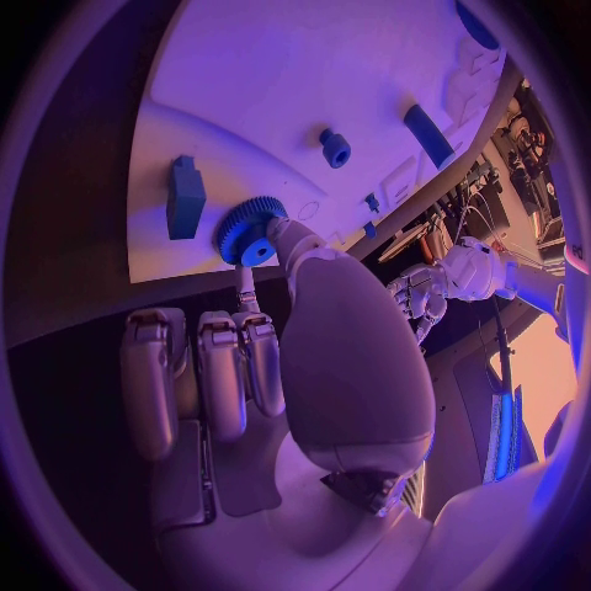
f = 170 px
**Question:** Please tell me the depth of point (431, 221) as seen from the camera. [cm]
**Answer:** Estimated at 108.6 centimeters.

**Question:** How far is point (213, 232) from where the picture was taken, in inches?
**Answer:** Somewhere near 4.4 inches.

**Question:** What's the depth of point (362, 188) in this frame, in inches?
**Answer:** Estimated at 6.5 inches.

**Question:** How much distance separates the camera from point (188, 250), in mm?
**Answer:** Its depth is about 112 millimeters.

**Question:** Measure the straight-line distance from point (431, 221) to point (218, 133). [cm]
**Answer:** Straight line: 169.1 centimeters.

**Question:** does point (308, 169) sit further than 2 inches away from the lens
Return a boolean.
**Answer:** True

